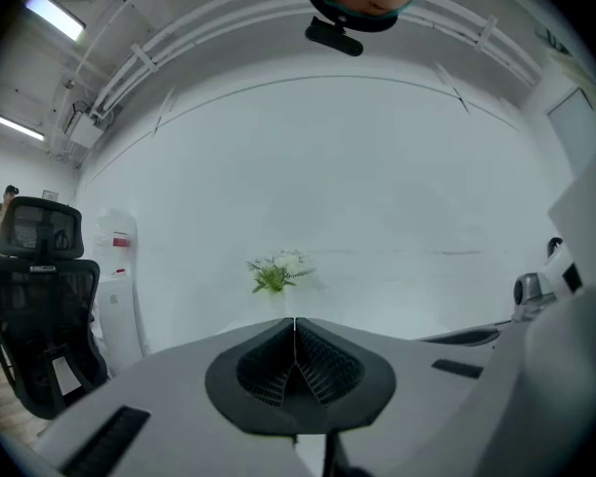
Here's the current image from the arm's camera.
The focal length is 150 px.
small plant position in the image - <277, 273>
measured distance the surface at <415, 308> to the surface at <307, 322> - 655mm
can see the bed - false
